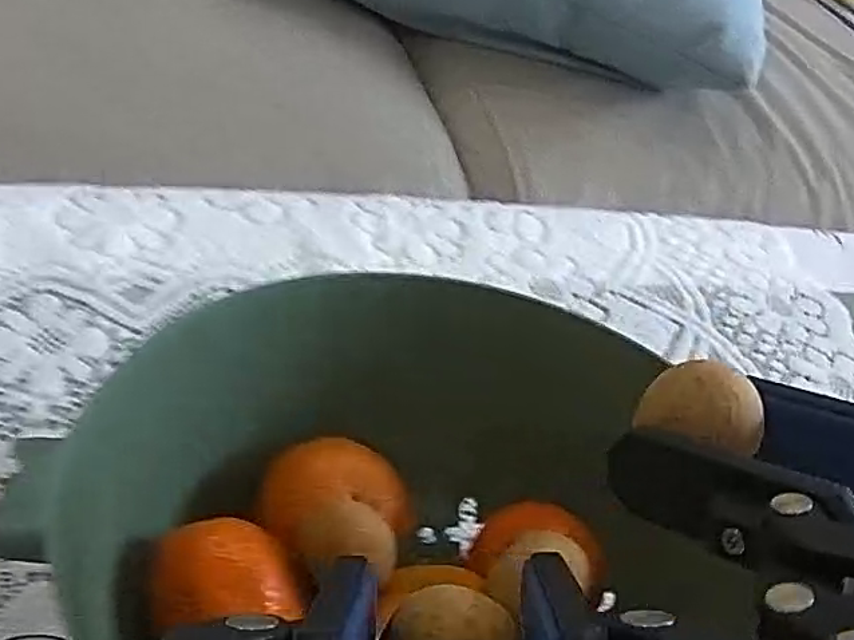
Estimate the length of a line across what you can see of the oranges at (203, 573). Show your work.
Actual span ≈ 3.7 cm
Edge pixels: (150, 578), (292, 567)
Span in the image = √((292 − 150)² + (578 − 567)²) = 142 px
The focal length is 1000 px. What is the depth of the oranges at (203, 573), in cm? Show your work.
Distance from the camera = focal length × actual span ÷ span in the image = 1000 × 3.7 ÷ 142 = 26.1 cm
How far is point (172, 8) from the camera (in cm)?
60.2
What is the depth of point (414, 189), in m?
0.555
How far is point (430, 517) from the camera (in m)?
0.329
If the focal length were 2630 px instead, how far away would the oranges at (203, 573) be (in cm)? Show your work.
Distance from the camera = focal length × actual span ÷ span in the image = 2630 × 3.7 ÷ 142 = 68.5 cm
